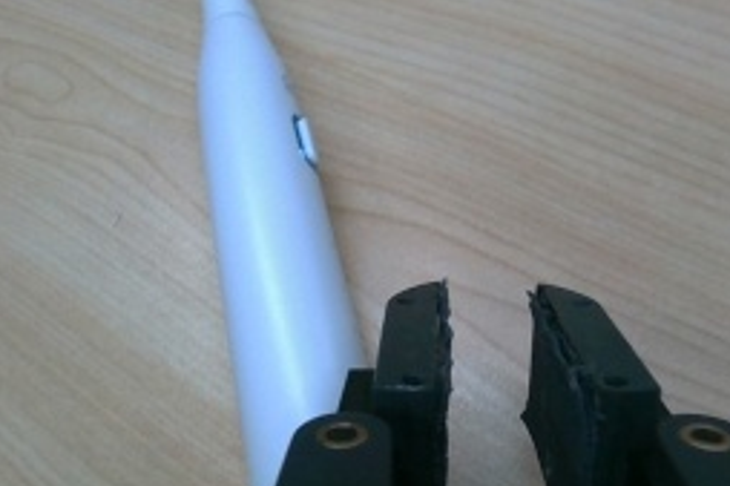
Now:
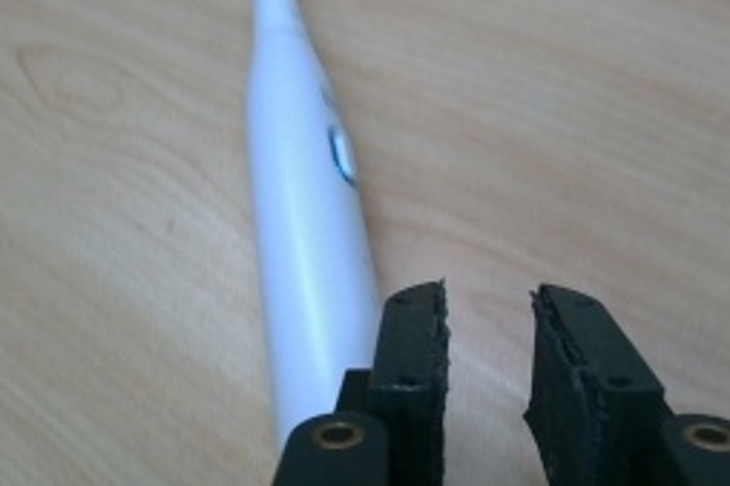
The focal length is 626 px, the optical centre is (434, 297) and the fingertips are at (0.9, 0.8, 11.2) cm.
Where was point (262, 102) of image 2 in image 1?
[215, 88]
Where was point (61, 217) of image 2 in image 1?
[6, 211]
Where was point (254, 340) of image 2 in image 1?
[203, 333]
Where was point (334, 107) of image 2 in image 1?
[291, 93]
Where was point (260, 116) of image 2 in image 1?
[212, 103]
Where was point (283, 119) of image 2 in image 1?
[237, 106]
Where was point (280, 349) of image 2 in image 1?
[242, 345]
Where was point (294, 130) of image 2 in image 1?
[250, 117]
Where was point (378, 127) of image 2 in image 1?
[334, 114]
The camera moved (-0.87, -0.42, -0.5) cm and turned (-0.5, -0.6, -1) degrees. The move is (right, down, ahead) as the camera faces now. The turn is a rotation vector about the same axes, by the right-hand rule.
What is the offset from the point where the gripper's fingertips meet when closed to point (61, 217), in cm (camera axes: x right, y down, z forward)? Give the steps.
Same point in image 1: (6, 211)
Lens distortion: small
With the camera's turn undone = (6, 211) rotated by (0.5, 0.6, 1) degrees = (17, 199)
Disparity in x = 17 - 61 = -44 px
Pixels from centre = 17 - 434 = -417 px
Depth = (focal length · move right - pixels from centre · move ahead) / disparity = (626 · (-0.87) - (-417) · (-0.5)) / (-44) = (-544.62 - 208.5) / (-44) = -753.12 / (-44) = 17.1 cm
Right of the camera = (x - centre x) · depth / focal length = (61 - 434) · 17.1 / 626 = -10.2 cm
Down from the camera = (y - centre y) · depth / focal length = (217 - 297) · 17.1 / 626 = -2.2 cm
From the fingertips = (right, down, depth) - fingertips = (-10.2, -2.2, 17.1) - (0.9, 0.8, 11.2) = (-11.1, -3.0, 5.9) cm
Between the fingers? no
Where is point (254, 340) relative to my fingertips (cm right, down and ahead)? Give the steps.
Same point in image 1: (203, 333)
Lens distortion: small
With the camera's turn undone = (203, 333) rotated by (0.5, 0.6, 1) degrees = (210, 323)
Disparity in x = 210 - 254 = -44 px
Pixels from centre = 210 - 434 = -224 px
Depth = (focal length · move right - pixels from centre · move ahead) / disparity = (626 · (-0.87) - (-224) · (-0.5)) / (-44) = (-544.62 - 112) / (-44) = -656.62 / (-44) = 14.9 cm
Right of the camera = (x - centre x) · depth / focal length = (254 - 434) · 14.9 / 626 = -4.3 cm
Down from the camera = (y - centre y) · depth / focal length = (340 - 297) · 14.9 / 626 = 1.0 cm
From the fingertips = (right, down, depth) - fingertips = (-4.3, 1.0, 14.9) - (0.9, 0.8, 11.2) = (-5.2, 0.2, 3.7) cm
Between the fingers? no
